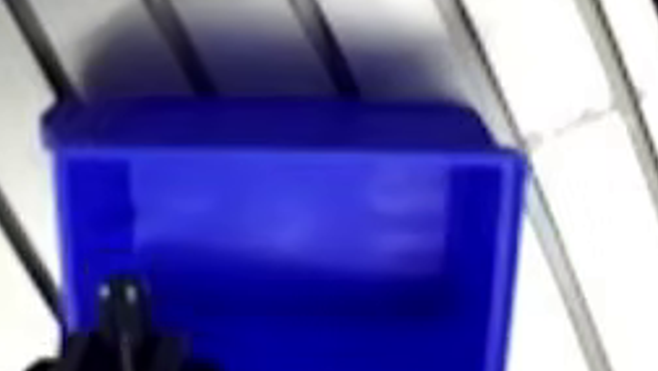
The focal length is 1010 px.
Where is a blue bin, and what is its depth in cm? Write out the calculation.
Position in the image: (309, 218)
Edge pixels: (63, 251), (512, 269)
Span in pixels = √((512 - 63)² + (269 - 251)²) = 449 px
Actual span ≈ 16.5 cm
Distance = focal length · actual span / span in pixels = 1010 · 16.5 / 449 = 37.1 cm
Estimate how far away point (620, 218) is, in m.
0.396
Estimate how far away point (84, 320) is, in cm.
38.0
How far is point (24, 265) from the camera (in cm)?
41.4
